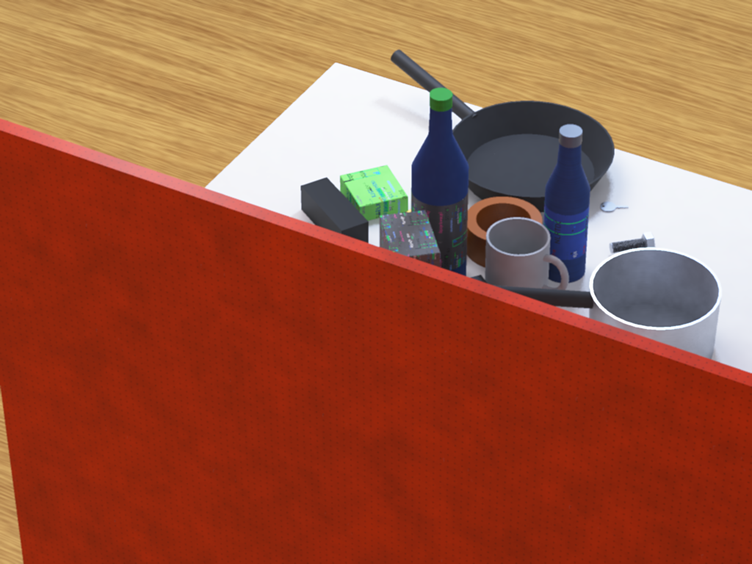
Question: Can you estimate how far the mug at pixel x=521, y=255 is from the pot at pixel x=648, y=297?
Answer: About 0.6 feet.

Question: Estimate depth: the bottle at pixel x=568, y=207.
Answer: Approximately 10.7 feet.

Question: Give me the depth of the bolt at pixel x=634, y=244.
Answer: Estimated at 11.1 feet.

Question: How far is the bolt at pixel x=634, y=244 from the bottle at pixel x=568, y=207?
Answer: My estimate is 0.5 feet.

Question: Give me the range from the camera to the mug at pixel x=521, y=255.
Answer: I'd say 10.7 feet.

